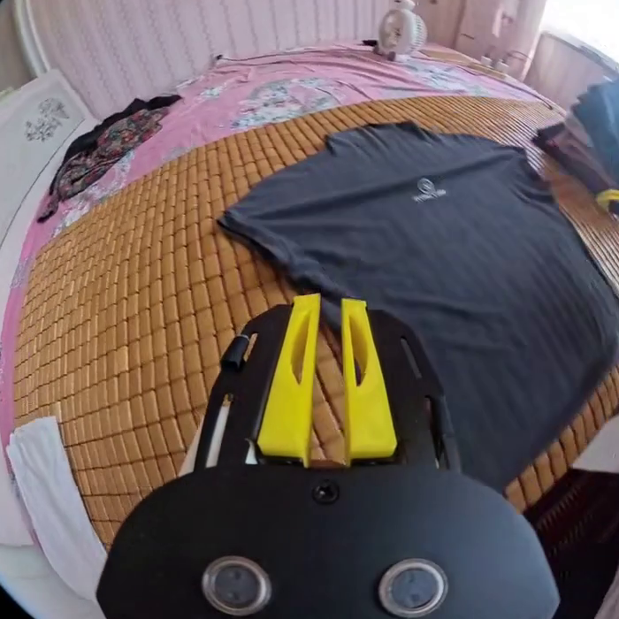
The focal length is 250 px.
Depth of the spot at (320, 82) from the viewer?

0.655 m

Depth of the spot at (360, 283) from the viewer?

0.311 m

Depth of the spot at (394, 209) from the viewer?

0.358 m

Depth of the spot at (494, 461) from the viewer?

0.202 m

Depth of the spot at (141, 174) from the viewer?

0.543 m

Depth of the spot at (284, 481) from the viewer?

0.051 m

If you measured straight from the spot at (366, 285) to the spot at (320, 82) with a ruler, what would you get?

0.844 m

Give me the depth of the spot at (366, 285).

0.310 m

